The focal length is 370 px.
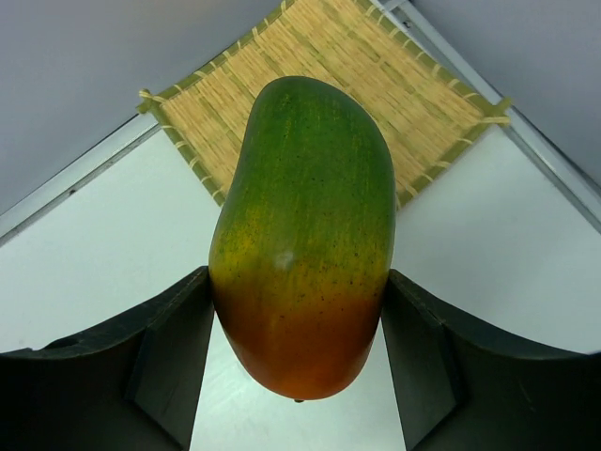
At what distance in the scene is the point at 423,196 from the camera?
0.955ft

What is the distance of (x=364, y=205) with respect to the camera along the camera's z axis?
11.5 cm

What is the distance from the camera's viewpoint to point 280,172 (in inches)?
4.53

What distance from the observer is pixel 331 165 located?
114 mm

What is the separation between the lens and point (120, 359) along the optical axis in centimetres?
7.0

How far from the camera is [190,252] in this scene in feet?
1.04

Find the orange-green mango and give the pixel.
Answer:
(305, 235)

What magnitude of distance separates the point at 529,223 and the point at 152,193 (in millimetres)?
312

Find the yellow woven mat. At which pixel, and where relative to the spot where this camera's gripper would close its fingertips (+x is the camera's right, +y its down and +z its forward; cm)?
(347,75), offset (4.3, -14.7, 16.4)

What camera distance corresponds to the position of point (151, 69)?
13.03 inches

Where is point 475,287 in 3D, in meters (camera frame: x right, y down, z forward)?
(0.133, 0.047, 0.274)

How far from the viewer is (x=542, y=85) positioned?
0.29 m

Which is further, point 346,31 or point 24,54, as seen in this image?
point 346,31

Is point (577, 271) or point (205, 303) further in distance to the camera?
point (577, 271)

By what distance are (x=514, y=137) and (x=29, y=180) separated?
439 mm

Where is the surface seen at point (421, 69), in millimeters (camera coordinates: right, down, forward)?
(101, -126, 298)

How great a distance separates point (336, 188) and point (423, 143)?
20.1 cm

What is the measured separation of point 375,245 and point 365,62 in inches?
9.63

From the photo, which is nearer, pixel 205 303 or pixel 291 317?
pixel 291 317
